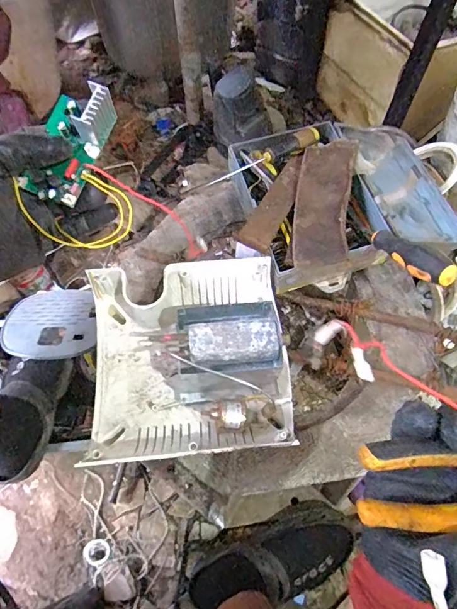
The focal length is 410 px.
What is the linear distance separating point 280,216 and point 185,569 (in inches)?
24.52

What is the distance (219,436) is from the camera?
43.2cm

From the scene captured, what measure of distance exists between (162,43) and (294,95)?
0.400 m

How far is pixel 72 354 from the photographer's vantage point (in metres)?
0.700

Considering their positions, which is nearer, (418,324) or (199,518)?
(418,324)

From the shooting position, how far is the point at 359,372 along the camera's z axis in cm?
29.2

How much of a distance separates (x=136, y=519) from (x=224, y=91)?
3.027 ft

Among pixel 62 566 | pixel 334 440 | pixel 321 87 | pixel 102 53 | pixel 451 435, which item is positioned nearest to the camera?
pixel 451 435

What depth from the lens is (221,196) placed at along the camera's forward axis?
1.911 feet

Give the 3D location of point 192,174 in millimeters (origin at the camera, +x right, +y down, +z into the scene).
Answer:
(-93, -341, 1065)

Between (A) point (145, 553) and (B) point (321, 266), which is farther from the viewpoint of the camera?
(A) point (145, 553)

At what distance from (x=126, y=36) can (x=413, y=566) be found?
1425mm

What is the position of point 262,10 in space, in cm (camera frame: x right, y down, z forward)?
(9.0, -79.0, 109.0)

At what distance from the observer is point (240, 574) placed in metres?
0.637

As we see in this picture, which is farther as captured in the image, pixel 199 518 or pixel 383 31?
pixel 383 31

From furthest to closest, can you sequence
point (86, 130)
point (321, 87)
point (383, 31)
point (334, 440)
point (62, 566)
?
point (321, 87), point (383, 31), point (62, 566), point (334, 440), point (86, 130)

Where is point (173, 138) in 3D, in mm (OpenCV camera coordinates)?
(-152, -456, 1116)

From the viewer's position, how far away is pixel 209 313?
1.391 feet

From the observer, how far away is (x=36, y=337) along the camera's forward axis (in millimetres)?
717

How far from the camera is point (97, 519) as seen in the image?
0.741 metres

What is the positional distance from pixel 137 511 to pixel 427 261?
25.86 inches

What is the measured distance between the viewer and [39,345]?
0.706 metres

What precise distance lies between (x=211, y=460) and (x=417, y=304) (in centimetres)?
31.8
